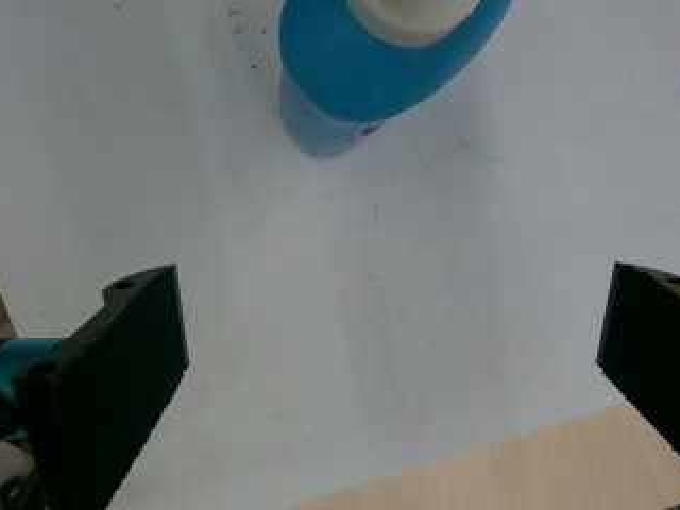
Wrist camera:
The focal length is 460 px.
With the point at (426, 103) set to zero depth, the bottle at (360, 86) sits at -0.166 m.
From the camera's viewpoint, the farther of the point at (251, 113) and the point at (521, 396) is the point at (521, 396).
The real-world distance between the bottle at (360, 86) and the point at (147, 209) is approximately 0.202 m.
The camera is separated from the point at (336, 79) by 0.126 m.
